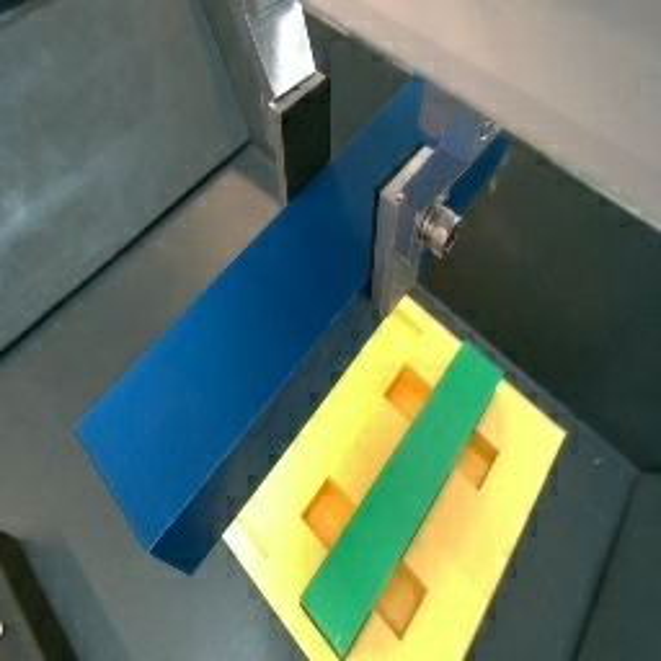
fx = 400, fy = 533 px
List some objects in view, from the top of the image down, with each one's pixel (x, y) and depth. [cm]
- green rectangular block: [349, 582]; 26.0 cm
- yellow board: [435, 602]; 27.8 cm

